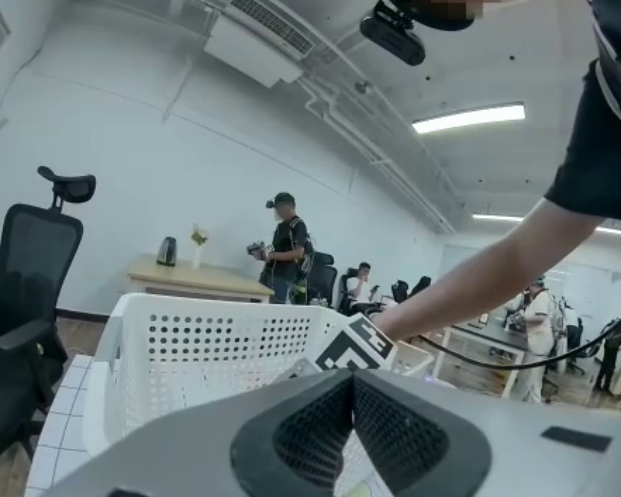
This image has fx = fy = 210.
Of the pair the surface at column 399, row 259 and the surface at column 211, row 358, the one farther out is the surface at column 399, row 259.
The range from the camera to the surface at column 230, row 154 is 2.25 m.
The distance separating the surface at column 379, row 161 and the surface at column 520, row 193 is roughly 3.34 m.
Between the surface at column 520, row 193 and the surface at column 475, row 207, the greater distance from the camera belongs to the surface at column 475, row 207.
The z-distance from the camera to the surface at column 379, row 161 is 2.86 m.
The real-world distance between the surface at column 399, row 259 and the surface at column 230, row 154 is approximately 3.65 m.
